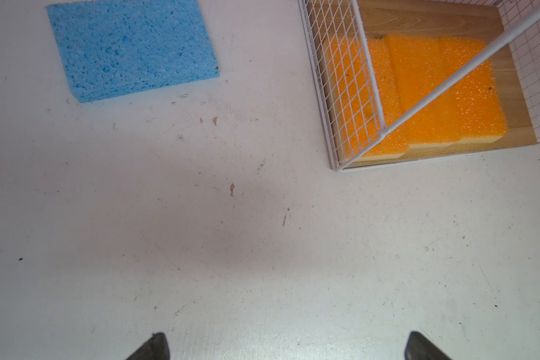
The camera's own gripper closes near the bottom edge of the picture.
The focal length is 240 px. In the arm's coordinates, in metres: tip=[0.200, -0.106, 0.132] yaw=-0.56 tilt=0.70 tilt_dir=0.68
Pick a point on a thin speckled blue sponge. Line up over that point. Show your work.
Thin speckled blue sponge: pixel (134, 45)
Going straight down, the gripper lands at: (246, 300)
Error right in the image ≈ -0.104 m
Error up in the image ≈ 0.207 m
Image right, in the arm's axes = (cos(yaw), sin(yaw)) = (cos(-0.56), sin(-0.56)) = (0.847, -0.531)
Image up, in the arm's axes = (-sin(yaw), cos(yaw)) = (0.531, 0.847)
Move = error right · image right + error up · image up = -0.104 · (0.847, -0.531) + 0.207 · (0.531, 0.847) = (0.022, 0.231) m
Target = tip + move = (0.200, -0.106) + (0.022, 0.231) = (0.222, 0.125) m
Length of the move = √(0.022² + 0.231²) = 0.232 m
Already lined up (within 0.02 m)? 0.232 ≥ 0.02, so no
